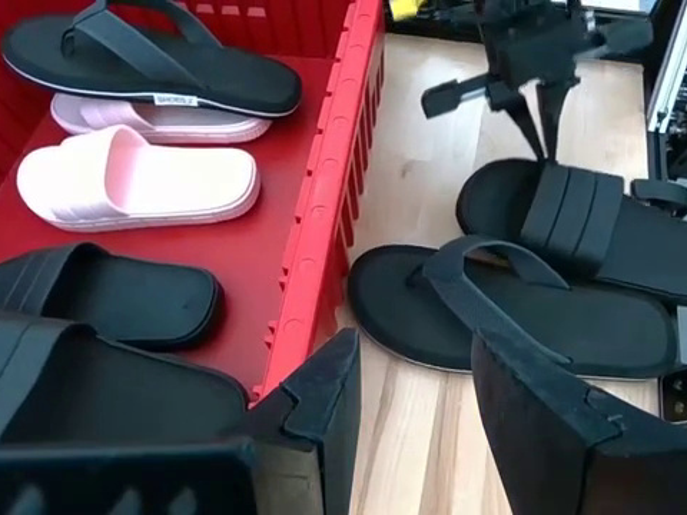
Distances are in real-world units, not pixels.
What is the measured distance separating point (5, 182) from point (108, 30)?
21.6 cm

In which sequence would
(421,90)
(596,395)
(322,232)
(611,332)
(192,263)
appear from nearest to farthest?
(596,395), (322,232), (611,332), (192,263), (421,90)

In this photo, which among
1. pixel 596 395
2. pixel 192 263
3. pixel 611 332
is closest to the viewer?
pixel 596 395

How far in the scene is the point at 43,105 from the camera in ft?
1.875

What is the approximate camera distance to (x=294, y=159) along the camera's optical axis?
1.710 ft

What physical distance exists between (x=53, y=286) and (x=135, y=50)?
0.241m

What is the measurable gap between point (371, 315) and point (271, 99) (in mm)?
257

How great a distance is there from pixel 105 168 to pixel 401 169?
299 mm

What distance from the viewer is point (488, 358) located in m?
0.092

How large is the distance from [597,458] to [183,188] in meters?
0.468

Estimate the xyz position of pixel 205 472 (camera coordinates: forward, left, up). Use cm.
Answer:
(3.6, 1.1, -1.7)

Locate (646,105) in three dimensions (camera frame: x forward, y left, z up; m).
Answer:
(0.532, -0.365, 0.184)

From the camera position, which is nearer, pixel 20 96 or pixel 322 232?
pixel 322 232

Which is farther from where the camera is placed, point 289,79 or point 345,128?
point 289,79

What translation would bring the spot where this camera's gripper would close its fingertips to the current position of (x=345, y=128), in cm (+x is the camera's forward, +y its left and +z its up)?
(17.7, 1.6, 10.0)

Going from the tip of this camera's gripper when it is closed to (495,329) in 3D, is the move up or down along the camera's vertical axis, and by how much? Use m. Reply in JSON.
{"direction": "down", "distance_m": 0.040}

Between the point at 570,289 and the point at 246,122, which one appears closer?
the point at 570,289

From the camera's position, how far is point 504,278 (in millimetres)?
419

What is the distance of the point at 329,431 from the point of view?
66 mm

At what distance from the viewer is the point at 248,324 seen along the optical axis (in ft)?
1.427

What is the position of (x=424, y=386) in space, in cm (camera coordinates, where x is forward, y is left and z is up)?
(39.9, -7.1, -11.3)

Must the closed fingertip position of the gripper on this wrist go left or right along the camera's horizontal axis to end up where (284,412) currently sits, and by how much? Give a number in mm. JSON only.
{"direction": "left", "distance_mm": 26}

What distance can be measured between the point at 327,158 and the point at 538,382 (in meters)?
0.229

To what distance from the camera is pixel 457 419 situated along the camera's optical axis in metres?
0.383

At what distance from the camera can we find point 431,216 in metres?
0.482

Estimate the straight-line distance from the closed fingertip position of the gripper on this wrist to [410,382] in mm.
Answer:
310

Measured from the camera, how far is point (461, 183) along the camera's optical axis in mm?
499
